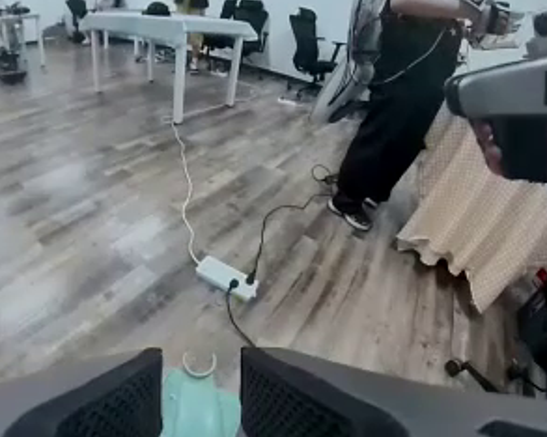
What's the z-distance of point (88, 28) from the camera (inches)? Looks like 73.0 inches.
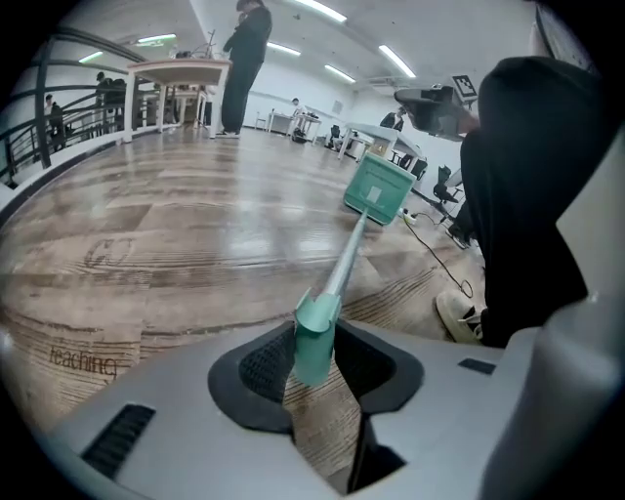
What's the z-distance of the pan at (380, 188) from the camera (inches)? Looks like 22.4 inches.
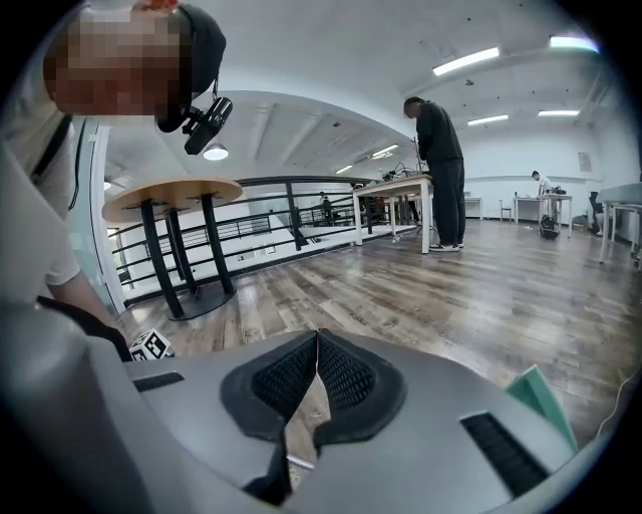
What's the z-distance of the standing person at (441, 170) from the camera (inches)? Looks like 43.3 inches.
